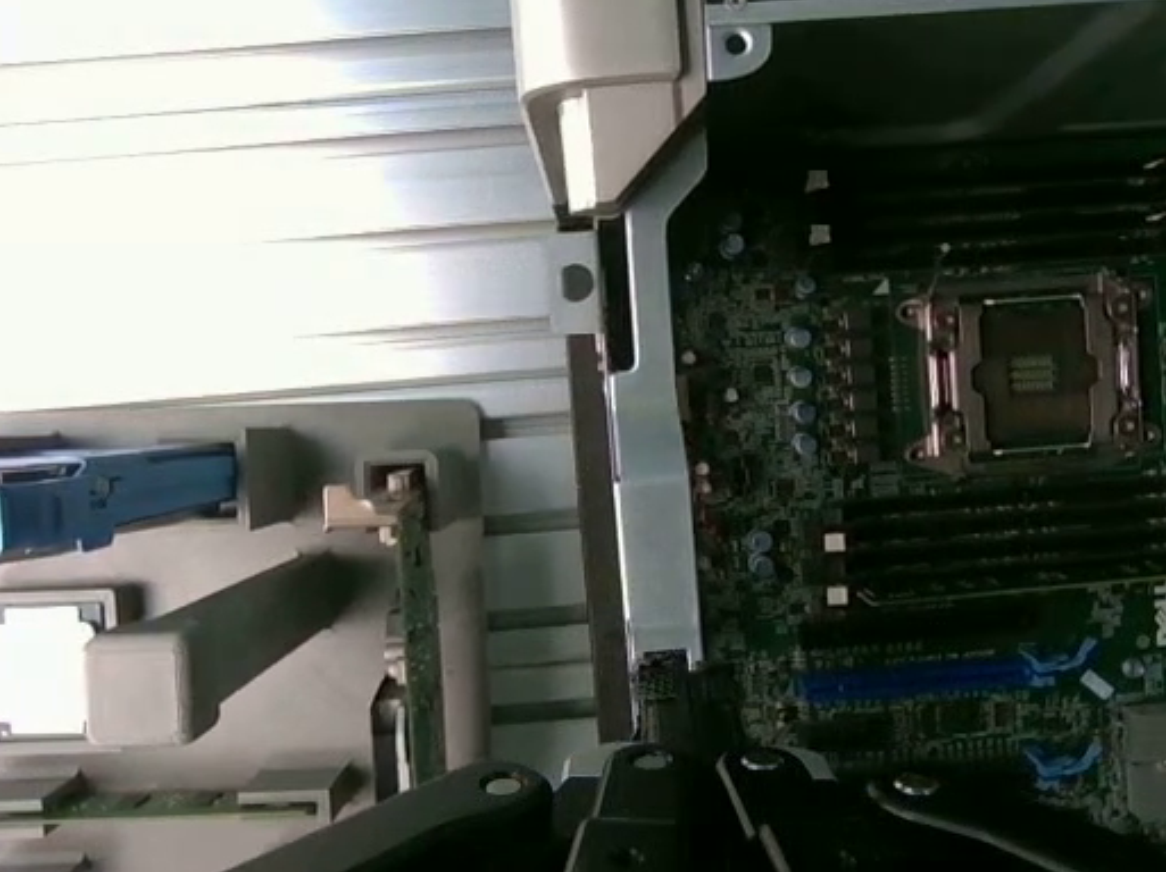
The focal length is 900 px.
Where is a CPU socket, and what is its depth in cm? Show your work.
Position in the image: (1030, 369)
Edge pixels: (925, 380), (1139, 366)
Size in pixels = sqrt((1139 - 925)^2 + (380 - 366)^2) = 214 px
Physical size ≈ 8.5 cm
Distance = focal length * physical size / size in pixels = 900 * 8.5 / 214 = 35.7 cm
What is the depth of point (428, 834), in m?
0.091
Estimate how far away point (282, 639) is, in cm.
30.9
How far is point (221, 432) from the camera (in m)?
0.363
